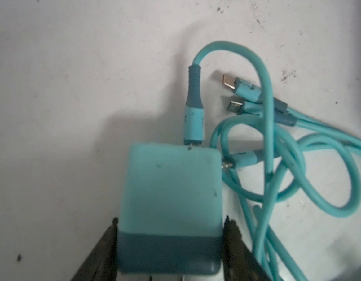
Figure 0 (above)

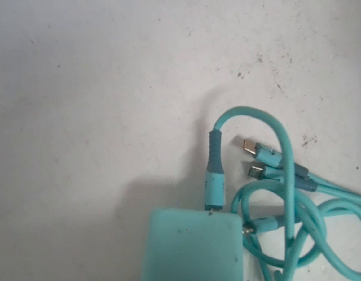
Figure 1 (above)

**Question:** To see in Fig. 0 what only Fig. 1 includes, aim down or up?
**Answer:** Up.

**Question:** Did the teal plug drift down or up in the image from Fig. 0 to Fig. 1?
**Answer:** Down.

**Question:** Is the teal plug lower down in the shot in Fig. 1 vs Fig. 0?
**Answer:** Yes.

